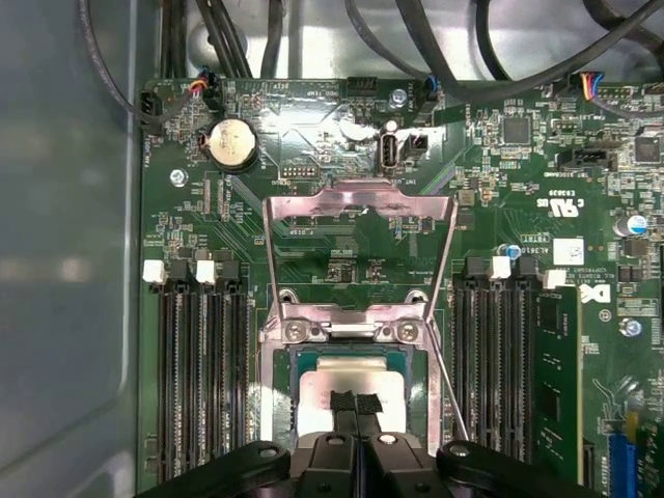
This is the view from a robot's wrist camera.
Between the cpu near <323, 381> and point <535, 60>, the object deeper in the scene is point <535, 60>.
Between point <62, 306> and point <535, 443>, the object deeper in the scene is point <535, 443>.
The camera sees point <519, 293> at a depth of 6.8 inches.
